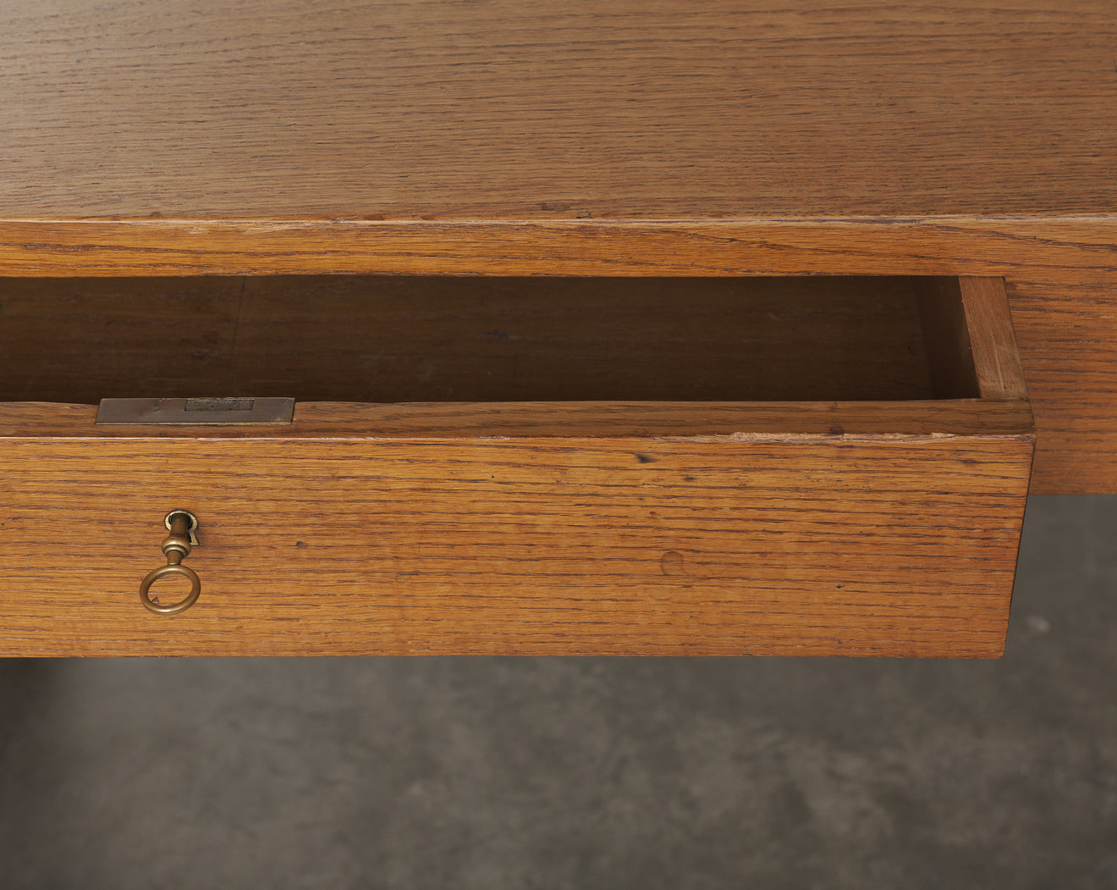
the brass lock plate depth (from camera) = 0.668 m
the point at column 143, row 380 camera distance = 0.795 m
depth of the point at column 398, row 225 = 0.674 m
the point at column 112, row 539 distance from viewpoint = 0.685 m
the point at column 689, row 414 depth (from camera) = 0.657 m
